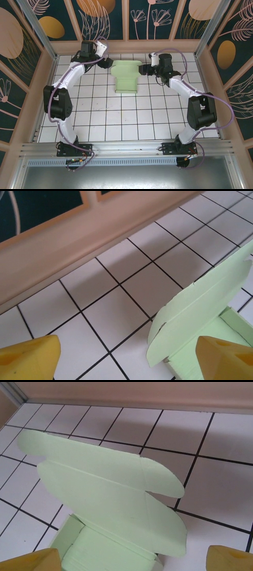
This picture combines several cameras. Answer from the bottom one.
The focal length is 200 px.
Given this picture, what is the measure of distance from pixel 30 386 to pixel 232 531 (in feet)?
2.283

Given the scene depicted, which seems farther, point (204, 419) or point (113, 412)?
point (113, 412)

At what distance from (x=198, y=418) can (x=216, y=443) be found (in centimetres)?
7.0

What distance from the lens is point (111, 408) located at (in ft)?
1.584

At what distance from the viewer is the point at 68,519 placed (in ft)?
1.007

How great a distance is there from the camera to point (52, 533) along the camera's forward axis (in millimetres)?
352

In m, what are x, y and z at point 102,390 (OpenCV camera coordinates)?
(-0.059, -0.213, 0.506)

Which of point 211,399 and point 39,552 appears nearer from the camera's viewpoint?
point 39,552

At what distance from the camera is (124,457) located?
0.153 meters

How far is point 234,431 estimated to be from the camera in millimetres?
329

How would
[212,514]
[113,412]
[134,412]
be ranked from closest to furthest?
[212,514] < [134,412] < [113,412]

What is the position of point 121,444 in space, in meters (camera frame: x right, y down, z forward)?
(-0.010, -0.064, 0.408)

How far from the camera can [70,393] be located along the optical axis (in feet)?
1.901

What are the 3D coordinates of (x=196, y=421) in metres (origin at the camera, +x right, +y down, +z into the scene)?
(0.126, -0.101, 0.370)

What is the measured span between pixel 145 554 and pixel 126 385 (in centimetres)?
36.0

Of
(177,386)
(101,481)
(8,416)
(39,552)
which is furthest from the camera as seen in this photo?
(8,416)

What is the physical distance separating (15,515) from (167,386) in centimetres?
40.1

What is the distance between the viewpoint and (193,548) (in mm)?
258

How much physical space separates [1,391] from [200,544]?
76.1cm

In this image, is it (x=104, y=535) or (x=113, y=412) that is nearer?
(x=104, y=535)

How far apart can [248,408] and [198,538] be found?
241 millimetres

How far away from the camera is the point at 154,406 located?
0.432m

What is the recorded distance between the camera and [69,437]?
19.03 inches
